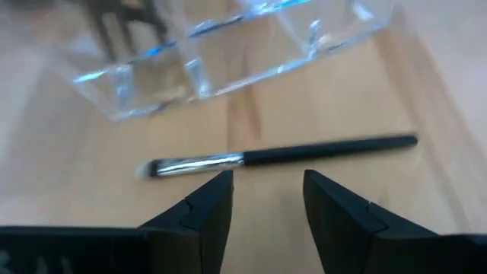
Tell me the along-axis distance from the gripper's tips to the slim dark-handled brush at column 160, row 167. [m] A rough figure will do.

around 0.03m

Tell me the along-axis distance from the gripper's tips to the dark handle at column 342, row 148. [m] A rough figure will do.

around 0.02m

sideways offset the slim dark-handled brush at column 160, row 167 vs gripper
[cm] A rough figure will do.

left by 6cm

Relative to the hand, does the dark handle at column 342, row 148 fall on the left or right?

right

